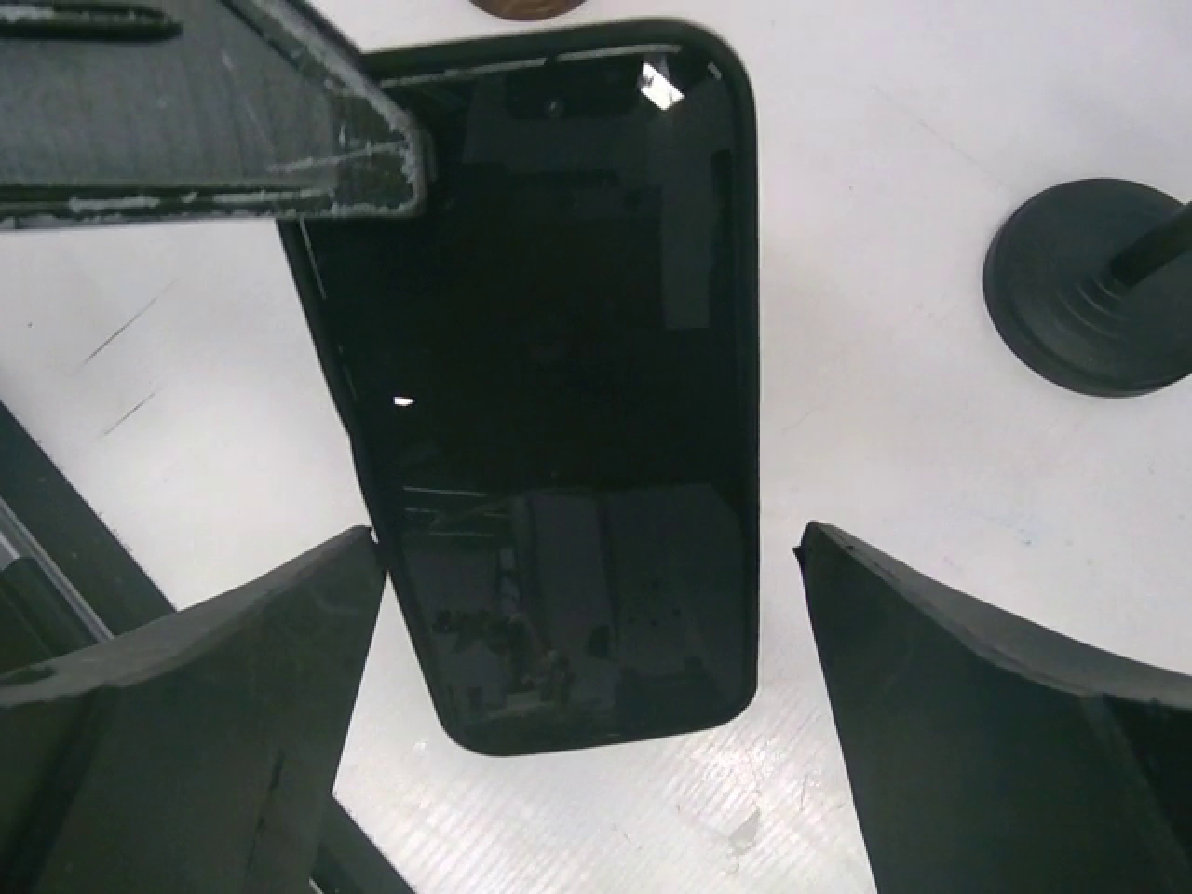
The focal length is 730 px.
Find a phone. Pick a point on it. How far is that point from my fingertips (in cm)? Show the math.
Where the fingertips would meet: pixel (591, 542), depth: about 14.9 cm
Phone: pixel (541, 343), depth: about 12.5 cm
Forward = object depth - fingertip depth = 12.5 - 14.9 = -2.4 cm
Right of the fingertips: about -0.8 cm
Down from the fingertips: about -3.7 cm
Distance = sqrt(forward^2 + right^2 + down^2) = sqrt((-2.4)^2 + (-0.8)^2 + (-3.7)^2) = 4.5 cm
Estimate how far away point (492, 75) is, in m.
0.11
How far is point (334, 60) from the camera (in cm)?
9.5
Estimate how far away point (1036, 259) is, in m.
0.35
